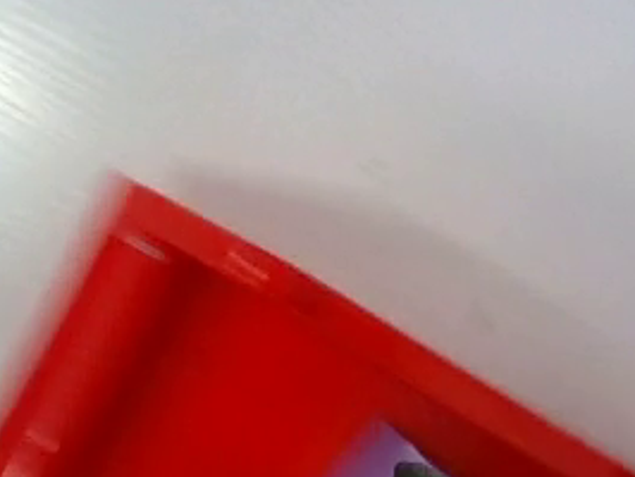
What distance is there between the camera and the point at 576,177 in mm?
296

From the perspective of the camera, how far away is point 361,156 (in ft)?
0.946

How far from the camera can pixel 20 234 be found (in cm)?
27.6

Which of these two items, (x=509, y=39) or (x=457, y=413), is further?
(x=509, y=39)

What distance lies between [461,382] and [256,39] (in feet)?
0.407

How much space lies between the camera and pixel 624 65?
0.297m

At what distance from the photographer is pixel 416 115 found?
11.41 inches

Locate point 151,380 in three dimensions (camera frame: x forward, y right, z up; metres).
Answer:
(0.280, -0.051, -0.043)

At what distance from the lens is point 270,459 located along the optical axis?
0.940 ft

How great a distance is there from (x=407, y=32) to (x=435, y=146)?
0.034 m

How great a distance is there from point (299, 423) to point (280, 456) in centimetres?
1.2

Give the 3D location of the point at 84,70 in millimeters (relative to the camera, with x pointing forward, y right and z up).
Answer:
(277, -69, 49)

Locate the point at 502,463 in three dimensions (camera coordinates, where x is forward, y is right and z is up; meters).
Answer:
(0.288, 0.056, -0.069)

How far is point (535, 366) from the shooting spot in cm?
29.7

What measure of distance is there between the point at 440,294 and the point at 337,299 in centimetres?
8.7

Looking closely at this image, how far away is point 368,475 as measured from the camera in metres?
0.271

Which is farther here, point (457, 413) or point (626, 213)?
point (626, 213)

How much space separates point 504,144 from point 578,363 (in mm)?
71

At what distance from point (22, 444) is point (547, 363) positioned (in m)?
0.160

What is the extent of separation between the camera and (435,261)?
29.2cm
